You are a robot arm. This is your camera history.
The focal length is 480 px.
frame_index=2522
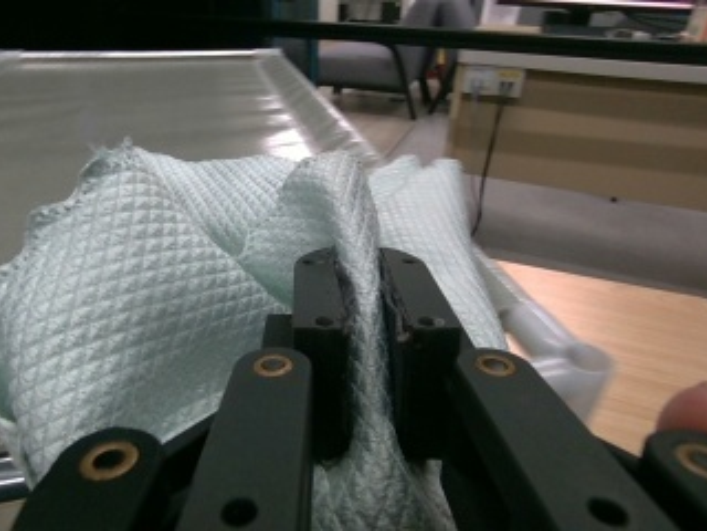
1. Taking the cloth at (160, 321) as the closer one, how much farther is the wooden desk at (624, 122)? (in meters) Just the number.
1.33
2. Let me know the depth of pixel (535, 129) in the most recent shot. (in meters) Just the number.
1.50
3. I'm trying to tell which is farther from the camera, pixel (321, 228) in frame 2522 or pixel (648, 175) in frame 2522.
pixel (648, 175) in frame 2522
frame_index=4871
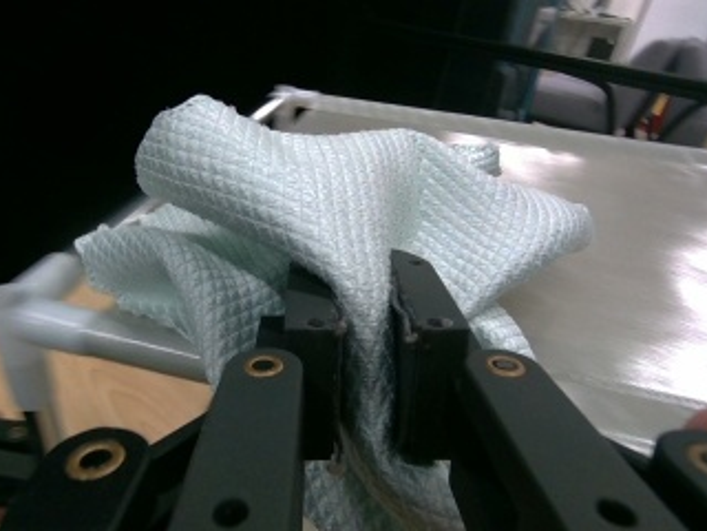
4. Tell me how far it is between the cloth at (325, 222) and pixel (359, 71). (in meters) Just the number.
1.58
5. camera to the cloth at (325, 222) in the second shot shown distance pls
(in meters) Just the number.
0.09
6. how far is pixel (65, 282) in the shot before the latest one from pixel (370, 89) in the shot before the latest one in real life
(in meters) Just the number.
3.55
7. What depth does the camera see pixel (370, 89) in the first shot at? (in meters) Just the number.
3.42
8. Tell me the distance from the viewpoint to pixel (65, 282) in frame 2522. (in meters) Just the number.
0.10
